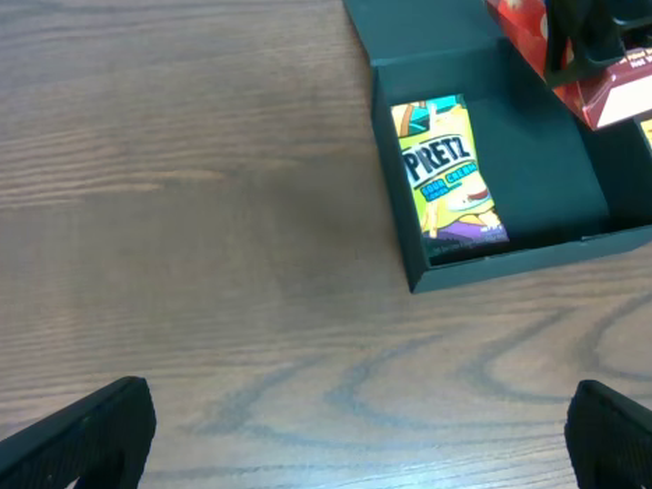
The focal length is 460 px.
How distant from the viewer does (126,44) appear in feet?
1.62

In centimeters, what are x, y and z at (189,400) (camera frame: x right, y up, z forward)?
(-11.2, -12.8, 38.0)

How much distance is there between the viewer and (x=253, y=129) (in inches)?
17.77

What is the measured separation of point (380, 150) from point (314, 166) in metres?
0.06

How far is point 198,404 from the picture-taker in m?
0.38

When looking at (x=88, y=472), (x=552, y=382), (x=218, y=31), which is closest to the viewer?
(x=88, y=472)

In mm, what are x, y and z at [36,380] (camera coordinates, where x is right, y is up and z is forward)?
(-242, -114, 395)

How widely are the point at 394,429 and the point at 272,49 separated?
0.39 meters

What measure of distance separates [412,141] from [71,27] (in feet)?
1.30

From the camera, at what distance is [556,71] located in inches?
10.99

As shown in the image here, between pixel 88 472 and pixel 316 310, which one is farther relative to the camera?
pixel 316 310

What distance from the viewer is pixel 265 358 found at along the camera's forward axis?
385 mm

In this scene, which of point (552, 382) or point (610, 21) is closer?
point (610, 21)

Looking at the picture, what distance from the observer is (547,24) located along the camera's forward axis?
268 millimetres

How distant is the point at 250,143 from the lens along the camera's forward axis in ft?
1.47

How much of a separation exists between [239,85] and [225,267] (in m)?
0.19

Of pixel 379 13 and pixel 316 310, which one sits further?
pixel 379 13

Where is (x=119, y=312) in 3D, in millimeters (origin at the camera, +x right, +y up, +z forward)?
(-179, -59, 407)

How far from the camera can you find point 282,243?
1.357 feet

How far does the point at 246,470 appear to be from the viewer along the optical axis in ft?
1.18

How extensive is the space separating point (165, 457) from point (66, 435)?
13.34 inches

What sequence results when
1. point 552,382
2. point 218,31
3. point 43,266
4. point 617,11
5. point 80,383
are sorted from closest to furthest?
point 617,11 → point 552,382 → point 80,383 → point 43,266 → point 218,31

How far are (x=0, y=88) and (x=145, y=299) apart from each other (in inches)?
11.27
